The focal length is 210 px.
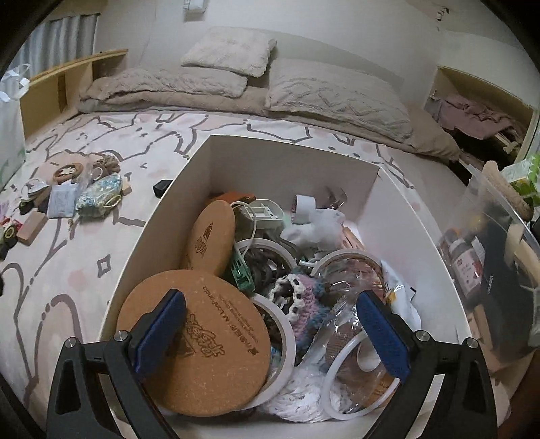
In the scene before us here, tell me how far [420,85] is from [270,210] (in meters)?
1.453

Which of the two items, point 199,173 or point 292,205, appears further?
point 292,205

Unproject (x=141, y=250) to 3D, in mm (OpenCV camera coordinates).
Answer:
(-88, 12, 121)

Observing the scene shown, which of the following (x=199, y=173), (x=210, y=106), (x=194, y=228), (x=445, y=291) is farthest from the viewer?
(x=210, y=106)

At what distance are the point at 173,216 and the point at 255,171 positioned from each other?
0.517ft

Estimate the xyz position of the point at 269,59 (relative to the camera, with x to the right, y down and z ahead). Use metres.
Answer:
(-0.011, -0.903, 0.810)

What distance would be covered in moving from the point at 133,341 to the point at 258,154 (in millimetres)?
268

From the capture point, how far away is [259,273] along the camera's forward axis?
0.191 meters

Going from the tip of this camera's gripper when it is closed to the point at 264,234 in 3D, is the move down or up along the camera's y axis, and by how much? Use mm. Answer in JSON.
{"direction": "up", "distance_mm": 34}

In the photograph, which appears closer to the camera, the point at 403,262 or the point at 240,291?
the point at 240,291

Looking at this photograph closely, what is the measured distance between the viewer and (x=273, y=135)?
55.3cm

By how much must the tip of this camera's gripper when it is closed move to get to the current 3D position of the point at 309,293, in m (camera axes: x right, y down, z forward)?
(0.030, 0.013, 0.033)

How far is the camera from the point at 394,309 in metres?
0.128

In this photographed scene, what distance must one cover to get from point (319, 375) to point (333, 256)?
0.111 meters

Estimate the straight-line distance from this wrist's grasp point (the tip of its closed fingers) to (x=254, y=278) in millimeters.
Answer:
60

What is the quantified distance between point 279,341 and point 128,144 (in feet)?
1.944

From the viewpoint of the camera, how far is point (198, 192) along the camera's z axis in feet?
0.805

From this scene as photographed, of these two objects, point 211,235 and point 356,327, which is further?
point 211,235

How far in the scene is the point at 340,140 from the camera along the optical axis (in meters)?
0.623

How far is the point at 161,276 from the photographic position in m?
0.121

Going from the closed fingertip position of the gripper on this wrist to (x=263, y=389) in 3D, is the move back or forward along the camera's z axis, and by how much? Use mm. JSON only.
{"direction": "back", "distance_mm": 30}

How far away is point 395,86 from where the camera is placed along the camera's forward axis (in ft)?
2.914

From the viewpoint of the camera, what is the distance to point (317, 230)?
0.799 ft

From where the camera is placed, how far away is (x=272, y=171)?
0.970 ft

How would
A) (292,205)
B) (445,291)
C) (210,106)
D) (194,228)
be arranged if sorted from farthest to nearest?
(210,106), (292,205), (194,228), (445,291)

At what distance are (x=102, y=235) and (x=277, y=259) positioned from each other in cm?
26.2

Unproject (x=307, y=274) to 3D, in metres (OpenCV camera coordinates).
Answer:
(0.032, 0.038, 0.182)
